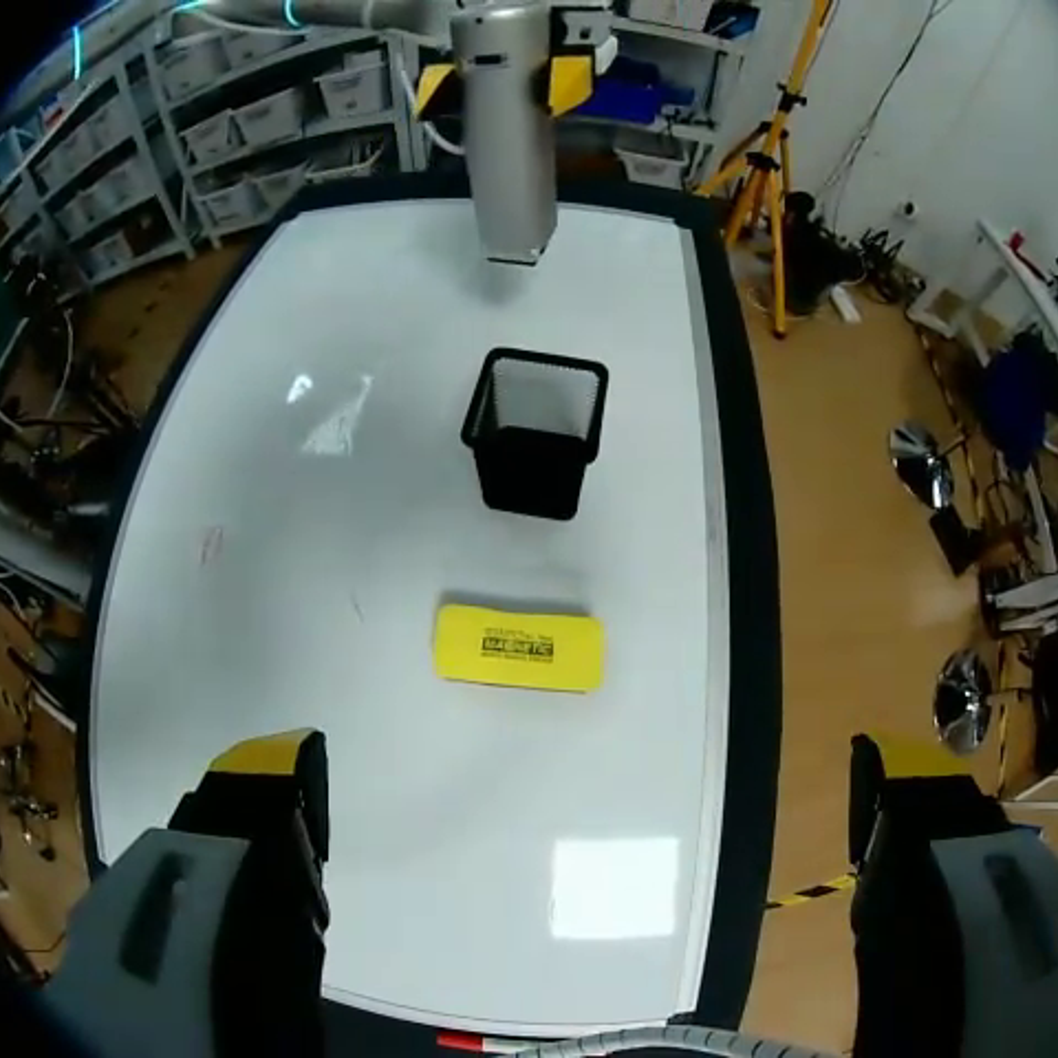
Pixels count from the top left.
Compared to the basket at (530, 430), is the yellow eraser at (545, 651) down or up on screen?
down
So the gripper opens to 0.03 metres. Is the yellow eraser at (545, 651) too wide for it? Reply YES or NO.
YES
